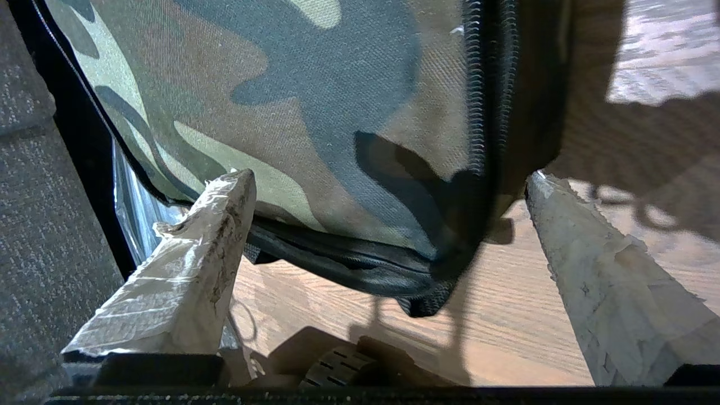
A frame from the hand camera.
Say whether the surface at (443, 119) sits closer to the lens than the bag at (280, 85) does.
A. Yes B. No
A. Yes

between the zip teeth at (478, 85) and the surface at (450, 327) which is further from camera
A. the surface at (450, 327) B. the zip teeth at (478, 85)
A. the surface at (450, 327)

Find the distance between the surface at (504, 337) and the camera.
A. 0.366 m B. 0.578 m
A. 0.366 m

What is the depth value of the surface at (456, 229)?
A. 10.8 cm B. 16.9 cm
B. 16.9 cm

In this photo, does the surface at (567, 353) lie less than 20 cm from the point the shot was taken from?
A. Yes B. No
B. No

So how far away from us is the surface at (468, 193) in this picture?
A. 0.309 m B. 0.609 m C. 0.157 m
C. 0.157 m

